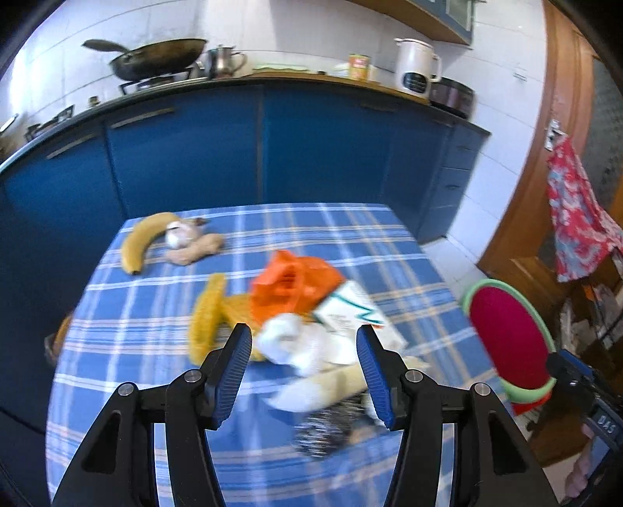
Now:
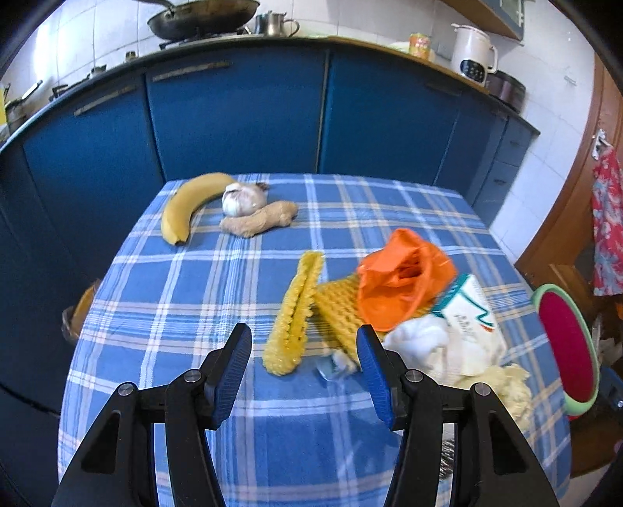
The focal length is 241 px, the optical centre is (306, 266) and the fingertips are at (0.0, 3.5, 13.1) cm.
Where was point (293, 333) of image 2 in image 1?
[202, 336]
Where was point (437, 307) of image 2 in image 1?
[313, 309]
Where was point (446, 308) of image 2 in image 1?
[320, 309]
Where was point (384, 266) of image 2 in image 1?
[267, 280]
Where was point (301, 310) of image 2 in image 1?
[208, 318]
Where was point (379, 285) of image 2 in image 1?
[267, 295]
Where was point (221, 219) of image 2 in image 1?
[165, 251]
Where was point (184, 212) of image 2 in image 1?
[137, 247]
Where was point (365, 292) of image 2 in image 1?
[257, 301]
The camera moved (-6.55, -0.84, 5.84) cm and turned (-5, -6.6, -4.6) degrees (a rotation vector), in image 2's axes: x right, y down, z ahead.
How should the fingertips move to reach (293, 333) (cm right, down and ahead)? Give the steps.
In image 1: (202, 336)
Lens distortion: too large to triangulate
Depth ≈ 14.1 cm
Right of the camera = (x - centre x) * depth / focal length = (293 - 306) * 14.1 / 241 = -0.8 cm
Down from the camera = (y - centre y) * depth / focal length = (333 - 266) * 14.1 / 241 = 3.9 cm
Offset = (right, down, depth) - fingertips = (-0.8, 3.9, 14.1) - (0.0, 3.5, 13.1) = (-0.8, 0.4, 1.0) cm
Would the fingertips close on that exact spot? maybe
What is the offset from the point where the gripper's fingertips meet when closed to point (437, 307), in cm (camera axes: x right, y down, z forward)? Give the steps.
In image 1: (313, 309)
Lens distortion: too large to triangulate
Depth ≈ 15.3 cm
Right of the camera ≈ 9.4 cm
Down from the camera ≈ 2.9 cm
Offset = (right, down, depth) - fingertips = (9.4, 2.9, 15.3) - (0.0, 3.5, 13.1) = (9.4, -0.6, 2.2) cm
Would the fingertips close on that exact spot? no
